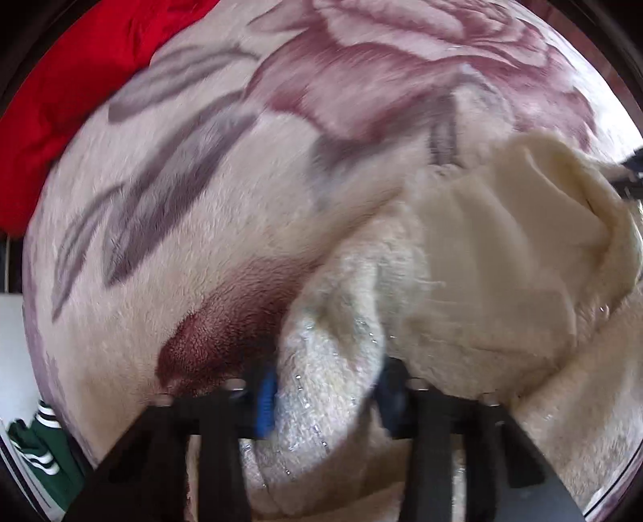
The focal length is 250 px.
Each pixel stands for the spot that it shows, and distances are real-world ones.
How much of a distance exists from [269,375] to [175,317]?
0.363 feet

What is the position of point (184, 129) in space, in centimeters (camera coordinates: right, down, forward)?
(-12.6, -13.1, 17.4)

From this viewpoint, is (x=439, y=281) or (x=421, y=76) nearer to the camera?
(x=439, y=281)

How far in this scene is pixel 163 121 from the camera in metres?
0.18

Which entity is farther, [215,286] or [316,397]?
[215,286]

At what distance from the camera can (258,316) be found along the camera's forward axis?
14.1cm

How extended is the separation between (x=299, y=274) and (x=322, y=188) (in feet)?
0.18

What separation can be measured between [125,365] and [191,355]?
0.266ft

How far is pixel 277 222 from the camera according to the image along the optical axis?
0.15m

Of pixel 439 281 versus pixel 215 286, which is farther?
pixel 215 286

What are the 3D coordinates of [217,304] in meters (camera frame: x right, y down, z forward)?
(-0.066, 0.021, 0.146)

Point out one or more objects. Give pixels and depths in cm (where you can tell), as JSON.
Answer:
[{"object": "red cloth", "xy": [80, 80]}, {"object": "rose-patterned blanket", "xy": [201, 201], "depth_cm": 15.9}, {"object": "cream fleece garment", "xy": [482, 281]}]

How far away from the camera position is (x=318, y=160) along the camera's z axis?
0.492ft

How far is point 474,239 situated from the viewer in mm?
118

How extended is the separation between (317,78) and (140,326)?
0.25m

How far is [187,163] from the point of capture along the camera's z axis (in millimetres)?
167

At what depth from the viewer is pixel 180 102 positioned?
0.598ft

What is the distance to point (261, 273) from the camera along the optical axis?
144 mm
